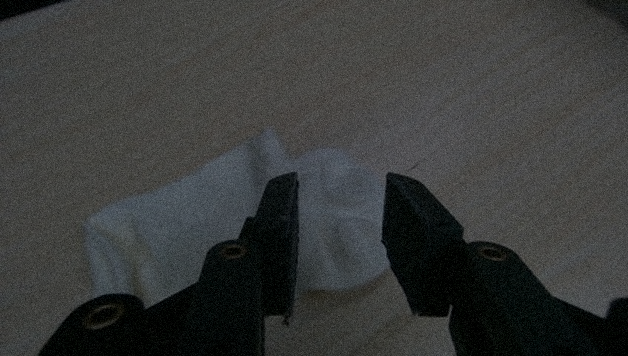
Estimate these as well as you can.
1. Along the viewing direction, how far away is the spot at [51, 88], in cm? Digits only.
20.6
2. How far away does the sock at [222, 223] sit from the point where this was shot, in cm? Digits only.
16.5
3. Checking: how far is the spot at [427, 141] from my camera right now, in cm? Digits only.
19.0
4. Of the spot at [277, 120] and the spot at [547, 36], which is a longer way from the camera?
spot at [547, 36]
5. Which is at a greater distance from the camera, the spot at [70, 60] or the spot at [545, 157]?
spot at [70, 60]
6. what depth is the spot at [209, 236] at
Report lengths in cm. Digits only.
16.2
